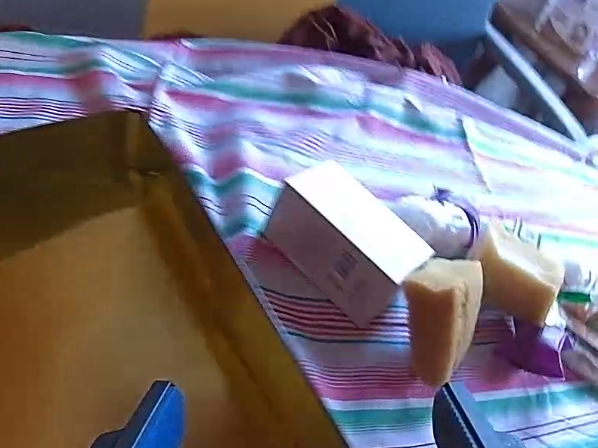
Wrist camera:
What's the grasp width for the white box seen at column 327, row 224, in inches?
I'd estimate 3.7 in.
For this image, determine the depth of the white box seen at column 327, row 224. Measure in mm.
278 mm.
